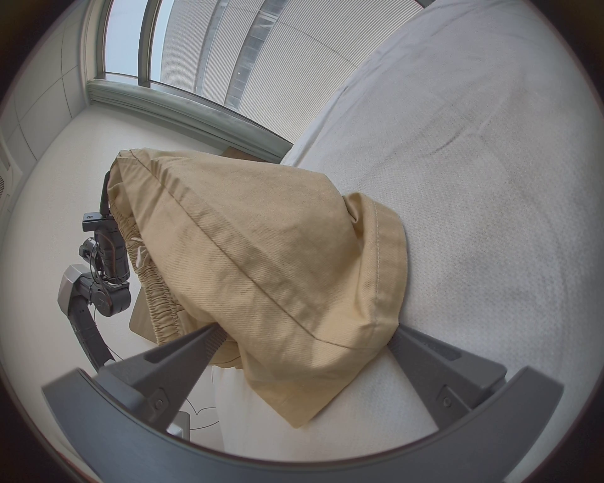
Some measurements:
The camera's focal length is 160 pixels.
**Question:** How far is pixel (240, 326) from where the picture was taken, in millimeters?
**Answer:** about 63 millimeters

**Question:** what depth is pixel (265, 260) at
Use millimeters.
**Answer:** about 73 millimeters

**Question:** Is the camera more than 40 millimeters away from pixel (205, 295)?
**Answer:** yes

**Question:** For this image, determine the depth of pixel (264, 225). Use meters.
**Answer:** about 0.080 meters

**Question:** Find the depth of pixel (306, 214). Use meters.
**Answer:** about 0.090 meters

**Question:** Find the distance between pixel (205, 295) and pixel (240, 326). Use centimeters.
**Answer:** about 2.1 centimeters

